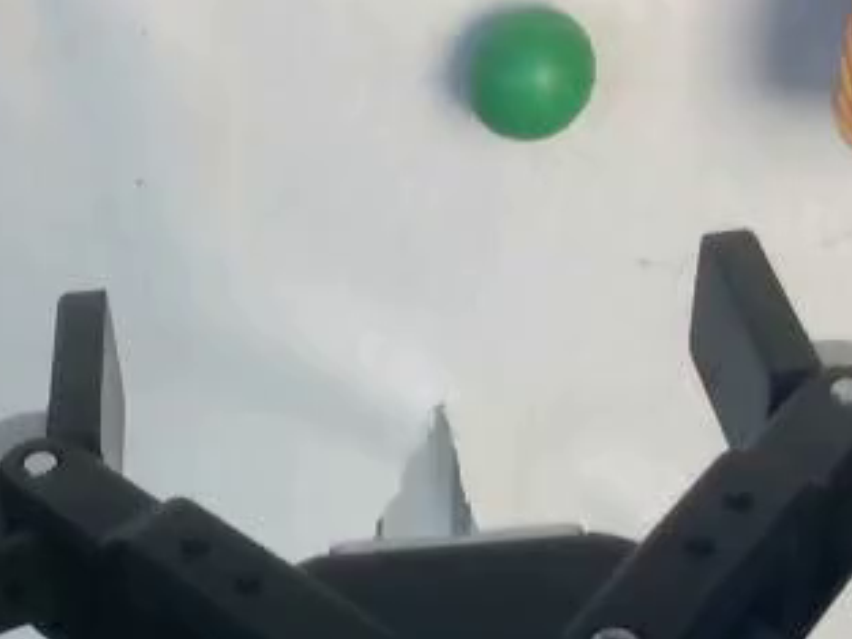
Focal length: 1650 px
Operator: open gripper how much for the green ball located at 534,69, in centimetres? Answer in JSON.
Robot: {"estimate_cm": 4.1}
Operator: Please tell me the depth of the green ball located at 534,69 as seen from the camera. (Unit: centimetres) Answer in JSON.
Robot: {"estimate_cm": 54.8}
